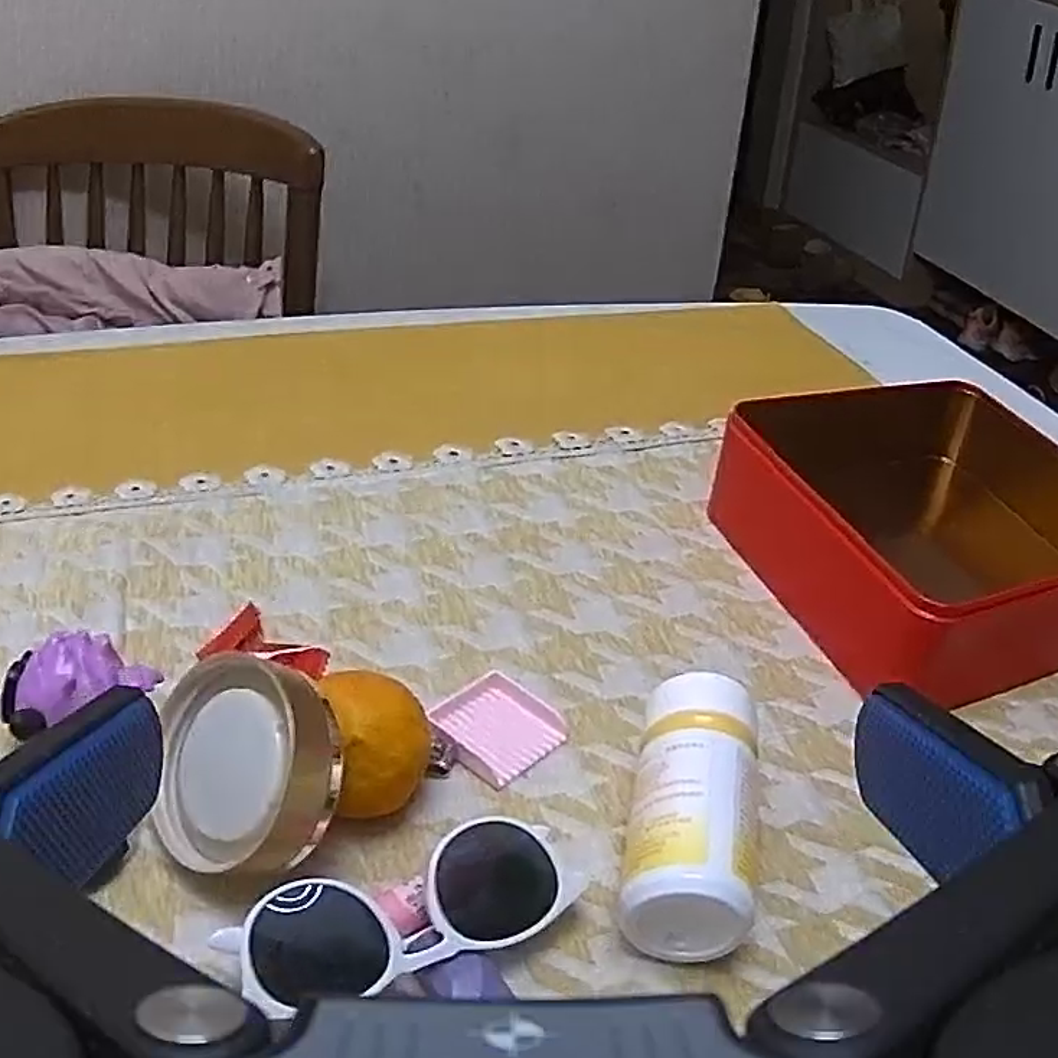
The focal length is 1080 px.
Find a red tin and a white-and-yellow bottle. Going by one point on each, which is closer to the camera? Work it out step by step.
Red tin: at (940, 539), depth: about 58.8 cm
White-and-yellow bottle: at (688, 835), depth: about 33.2 cm
Comparison: 33.2 < 58.8
Answer: white-and-yellow bottle
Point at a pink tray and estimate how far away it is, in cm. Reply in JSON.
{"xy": [500, 727], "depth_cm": 42.9}
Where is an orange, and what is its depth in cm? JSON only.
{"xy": [378, 741], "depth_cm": 35.9}
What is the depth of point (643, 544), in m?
0.56
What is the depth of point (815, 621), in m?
0.49
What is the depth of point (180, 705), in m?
0.36
